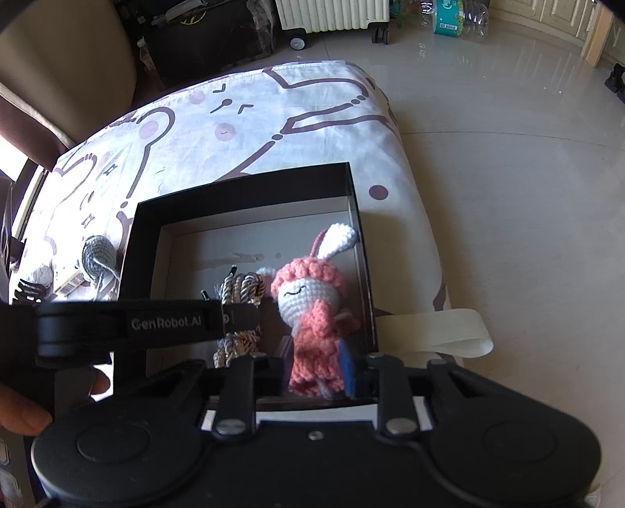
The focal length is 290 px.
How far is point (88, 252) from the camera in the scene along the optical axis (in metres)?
0.25

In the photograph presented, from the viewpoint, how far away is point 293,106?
0.35m

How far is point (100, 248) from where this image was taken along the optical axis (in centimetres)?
25.9

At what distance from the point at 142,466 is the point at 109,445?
0.01m

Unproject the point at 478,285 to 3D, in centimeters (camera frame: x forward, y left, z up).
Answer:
(40.7, -25.1, -2.1)

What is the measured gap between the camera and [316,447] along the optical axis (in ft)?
0.17

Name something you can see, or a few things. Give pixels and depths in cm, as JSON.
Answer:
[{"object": "cream fabric strap", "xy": [434, 331], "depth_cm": 22.1}, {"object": "small yellowish carton", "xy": [69, 278], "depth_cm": 27.2}, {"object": "tiled floor", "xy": [527, 163], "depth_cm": 48.1}]

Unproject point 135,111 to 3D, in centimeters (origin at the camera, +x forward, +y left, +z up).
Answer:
(41.8, 35.4, 31.1)

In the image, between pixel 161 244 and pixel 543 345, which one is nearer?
pixel 161 244

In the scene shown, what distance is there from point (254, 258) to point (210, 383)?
19.2 centimetres

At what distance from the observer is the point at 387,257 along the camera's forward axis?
0.26 metres

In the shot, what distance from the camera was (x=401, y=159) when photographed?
31.2 centimetres

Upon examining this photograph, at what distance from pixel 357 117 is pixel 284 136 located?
0.10 meters

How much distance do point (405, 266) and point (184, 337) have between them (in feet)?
0.67

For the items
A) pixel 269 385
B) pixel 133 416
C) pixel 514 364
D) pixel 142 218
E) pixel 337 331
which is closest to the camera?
pixel 133 416

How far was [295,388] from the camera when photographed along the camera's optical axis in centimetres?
17.9

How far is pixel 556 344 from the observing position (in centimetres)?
35.1

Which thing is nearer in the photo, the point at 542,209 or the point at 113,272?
the point at 113,272
